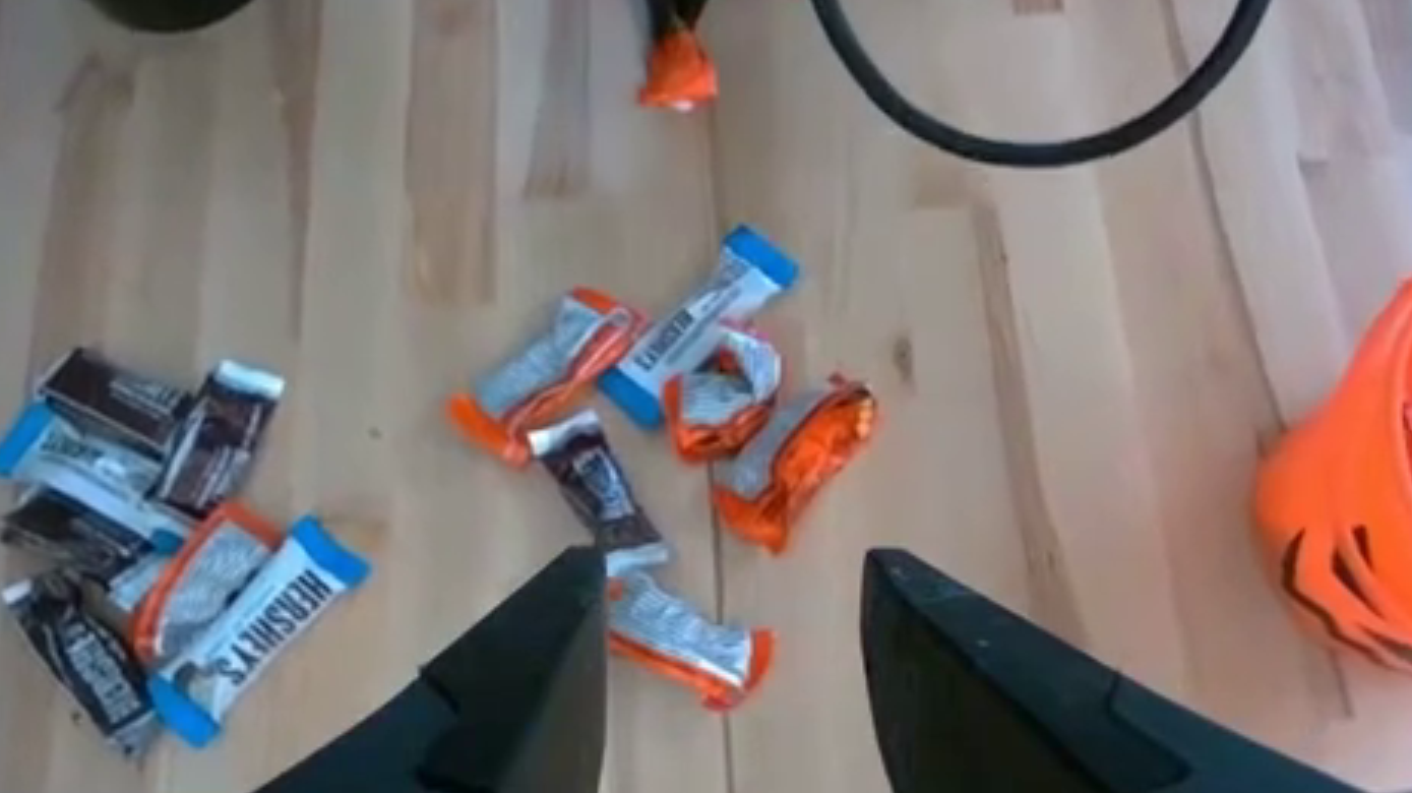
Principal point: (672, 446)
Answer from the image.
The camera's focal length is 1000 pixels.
Taking the camera as the origin, where is the orange wrapper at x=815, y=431? Express it as x, y, z in centimeters along x right, y up, z forward.
(5.8, 0.3, 38.2)
